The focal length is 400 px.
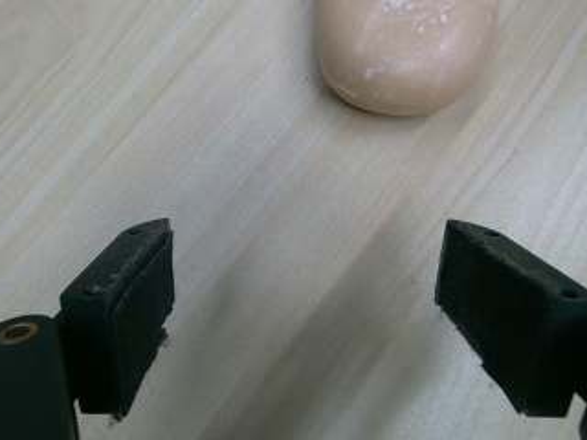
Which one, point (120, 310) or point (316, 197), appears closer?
point (120, 310)

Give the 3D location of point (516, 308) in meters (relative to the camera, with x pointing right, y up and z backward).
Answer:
(0.040, -0.016, -0.074)

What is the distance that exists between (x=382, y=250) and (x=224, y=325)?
0.06 m

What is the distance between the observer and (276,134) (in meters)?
0.14

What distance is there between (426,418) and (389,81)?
101 mm

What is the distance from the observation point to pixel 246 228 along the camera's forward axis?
132 mm

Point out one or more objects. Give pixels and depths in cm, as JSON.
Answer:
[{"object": "soap bar", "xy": [406, 50], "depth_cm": 11.9}]

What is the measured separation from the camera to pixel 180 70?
145 mm

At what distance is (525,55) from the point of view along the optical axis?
14.8 centimetres

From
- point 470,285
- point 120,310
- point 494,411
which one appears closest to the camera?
point 120,310

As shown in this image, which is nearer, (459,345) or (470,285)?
(470,285)

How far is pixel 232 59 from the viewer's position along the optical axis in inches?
5.77

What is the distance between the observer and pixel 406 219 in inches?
5.26

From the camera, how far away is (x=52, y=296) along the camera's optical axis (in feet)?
0.42

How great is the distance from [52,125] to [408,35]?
0.12 meters

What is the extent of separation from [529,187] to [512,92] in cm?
3.5

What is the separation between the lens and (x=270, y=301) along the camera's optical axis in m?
0.13

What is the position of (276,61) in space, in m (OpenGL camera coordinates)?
(-0.007, 0.059, -0.147)
